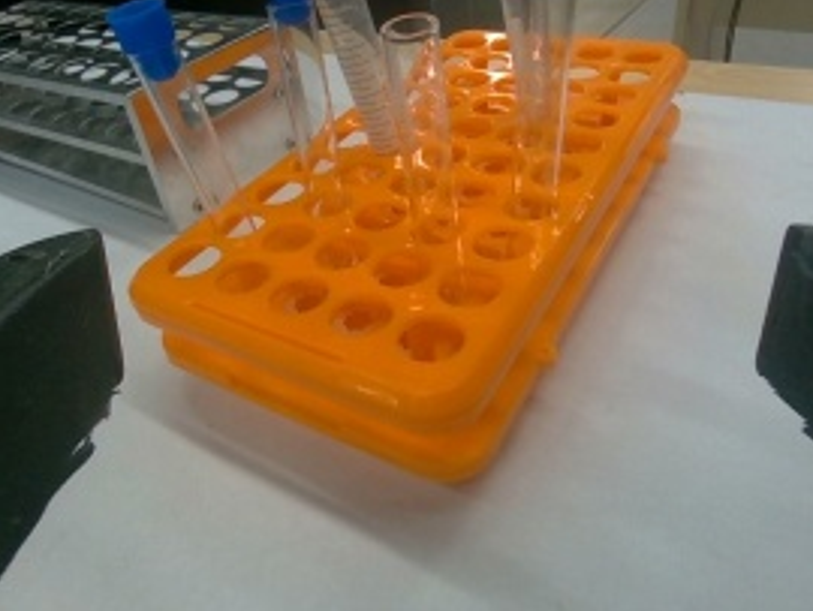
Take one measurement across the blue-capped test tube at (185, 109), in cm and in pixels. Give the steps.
Actual span ≈ 6.8 cm
Edge pixels: (130, 0), (229, 196)
Span in pixels = √((229 - 130)² + (196 - 0)²) = 220 px
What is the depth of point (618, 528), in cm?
17.4
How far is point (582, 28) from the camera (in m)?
2.50
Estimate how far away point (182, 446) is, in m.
0.21
